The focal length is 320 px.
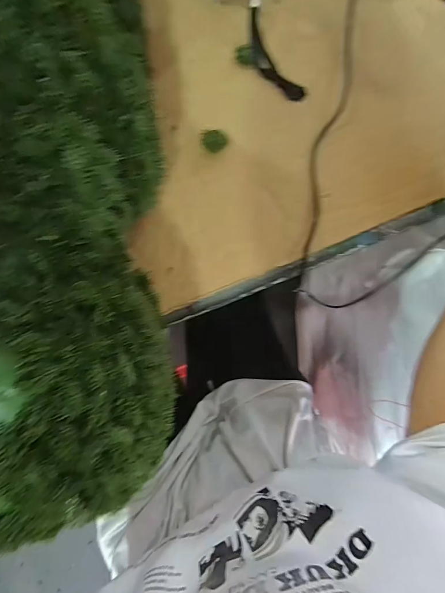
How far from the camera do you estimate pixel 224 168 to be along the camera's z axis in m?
0.37

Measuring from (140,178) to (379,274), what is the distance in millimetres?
404

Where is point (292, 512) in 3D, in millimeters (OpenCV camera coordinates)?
(67, 207, 302)

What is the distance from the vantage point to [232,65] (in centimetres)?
37.1

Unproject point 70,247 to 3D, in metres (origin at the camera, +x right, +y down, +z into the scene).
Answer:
(-0.097, -0.031, 0.208)

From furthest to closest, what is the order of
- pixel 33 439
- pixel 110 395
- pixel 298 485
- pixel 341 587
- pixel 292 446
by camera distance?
pixel 292 446 → pixel 298 485 → pixel 341 587 → pixel 110 395 → pixel 33 439

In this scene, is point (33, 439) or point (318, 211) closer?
point (33, 439)

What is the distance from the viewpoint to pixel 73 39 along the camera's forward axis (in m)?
0.20

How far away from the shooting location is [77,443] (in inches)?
7.34

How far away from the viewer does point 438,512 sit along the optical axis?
0.836ft

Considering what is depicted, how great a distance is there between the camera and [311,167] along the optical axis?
376 mm

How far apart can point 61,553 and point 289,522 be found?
1.17m

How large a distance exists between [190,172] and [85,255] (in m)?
0.19

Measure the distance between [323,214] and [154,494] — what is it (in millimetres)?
404

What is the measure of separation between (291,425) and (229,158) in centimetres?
35.3

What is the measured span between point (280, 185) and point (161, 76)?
0.570ft

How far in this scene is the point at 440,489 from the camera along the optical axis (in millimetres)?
272

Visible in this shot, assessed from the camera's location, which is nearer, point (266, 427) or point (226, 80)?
point (226, 80)

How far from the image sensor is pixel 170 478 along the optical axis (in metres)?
0.42

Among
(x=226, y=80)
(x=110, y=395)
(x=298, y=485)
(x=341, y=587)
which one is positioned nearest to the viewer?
(x=110, y=395)

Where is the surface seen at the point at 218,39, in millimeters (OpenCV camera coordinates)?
(-5, -284, 374)

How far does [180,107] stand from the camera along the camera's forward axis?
36.6cm
